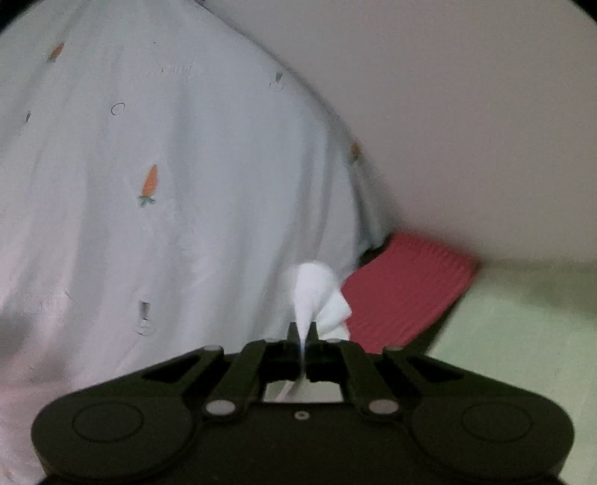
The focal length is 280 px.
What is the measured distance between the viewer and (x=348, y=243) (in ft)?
1.83

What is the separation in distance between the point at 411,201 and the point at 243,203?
1.038 ft

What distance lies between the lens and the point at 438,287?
41.8 centimetres

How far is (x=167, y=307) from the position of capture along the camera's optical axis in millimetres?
377

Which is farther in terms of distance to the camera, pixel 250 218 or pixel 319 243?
pixel 319 243

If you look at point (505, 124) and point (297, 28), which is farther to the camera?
point (297, 28)

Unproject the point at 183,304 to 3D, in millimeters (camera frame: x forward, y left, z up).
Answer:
(388, 182, -71)

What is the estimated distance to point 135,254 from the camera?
1.170ft

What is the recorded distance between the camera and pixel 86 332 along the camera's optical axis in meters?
0.32

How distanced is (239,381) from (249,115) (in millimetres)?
475

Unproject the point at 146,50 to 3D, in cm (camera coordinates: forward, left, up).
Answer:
(36.1, 30.9, 40.5)

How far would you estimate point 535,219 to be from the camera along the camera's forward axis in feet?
1.03

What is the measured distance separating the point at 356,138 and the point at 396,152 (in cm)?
9.0

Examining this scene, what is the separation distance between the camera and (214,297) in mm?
411

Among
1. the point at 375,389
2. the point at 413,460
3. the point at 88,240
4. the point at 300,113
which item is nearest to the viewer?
the point at 413,460

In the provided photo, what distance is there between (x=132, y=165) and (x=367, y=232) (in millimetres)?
474

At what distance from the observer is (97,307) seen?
0.33 meters

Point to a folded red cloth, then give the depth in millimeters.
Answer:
(403,291), 449 millimeters
